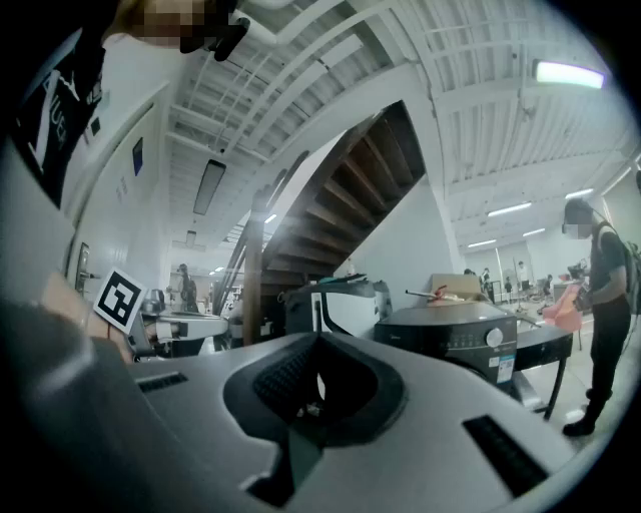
The spot at pixel (335, 243) has a depth from the camera of 2.03 m.
Looking at the spot at pixel (427, 251) and the spot at pixel (321, 276), the camera sits closer to the spot at pixel (427, 251).
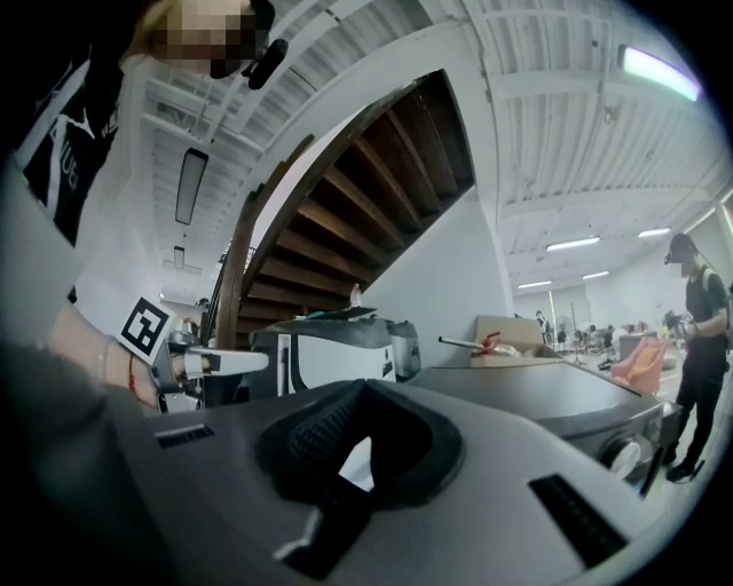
The spot at pixel (338, 255) has a depth from the camera of 1.60 m.
Looking at the spot at pixel (473, 361) and the spot at pixel (435, 153), the camera sits closer to the spot at pixel (473, 361).
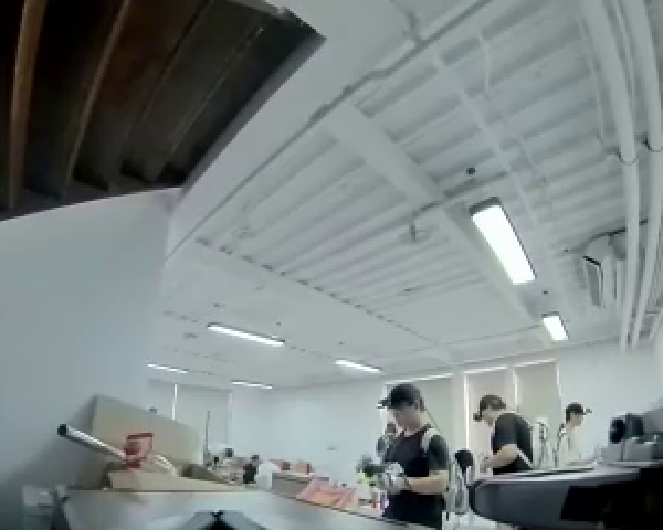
The spot at pixel (14, 221) has a depth from the camera of 1.19 m.
Looking at the spot at pixel (359, 206) and the spot at pixel (367, 389), the camera sits closer to the spot at pixel (359, 206).
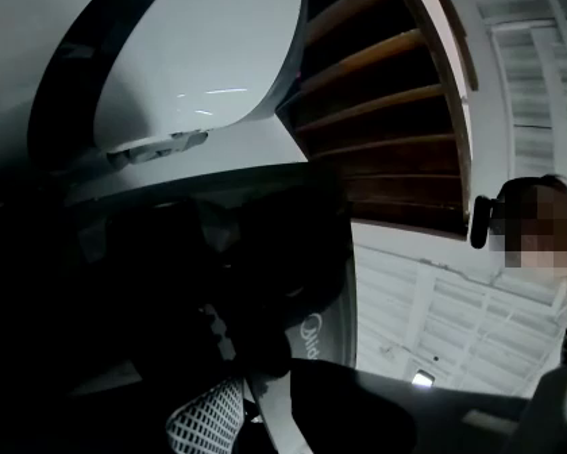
The spot at pixel (282, 139) has a depth from the camera of 1.77 m.
Looking at the spot at pixel (423, 197) and the spot at pixel (381, 326), the camera sits closer to the spot at pixel (423, 197).
